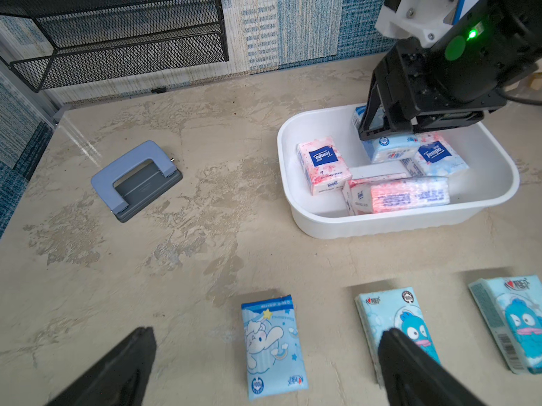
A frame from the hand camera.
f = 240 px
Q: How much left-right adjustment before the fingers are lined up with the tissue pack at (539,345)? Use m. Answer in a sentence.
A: The left/right gap between the gripper fingers and the tissue pack at (539,345) measures 0.221 m right.
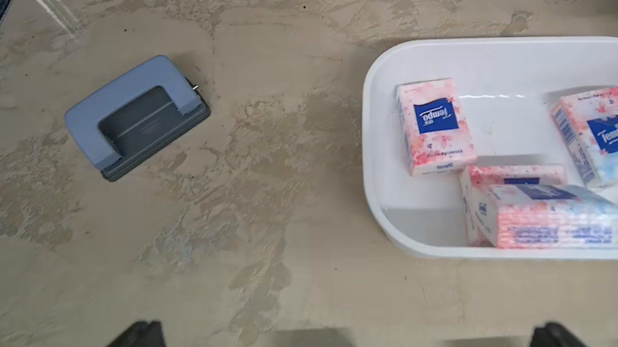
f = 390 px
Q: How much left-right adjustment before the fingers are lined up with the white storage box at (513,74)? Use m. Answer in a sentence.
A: The left/right gap between the gripper fingers and the white storage box at (513,74) measures 0.143 m right.
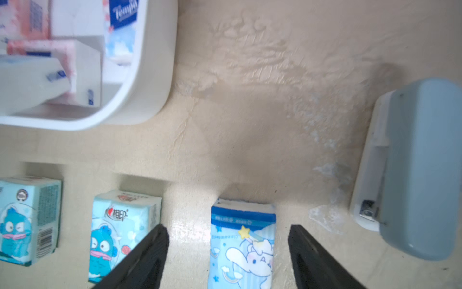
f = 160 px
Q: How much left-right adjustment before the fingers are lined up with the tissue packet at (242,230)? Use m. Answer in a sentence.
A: The left/right gap between the gripper fingers and the tissue packet at (242,230) measures 0.011 m right.
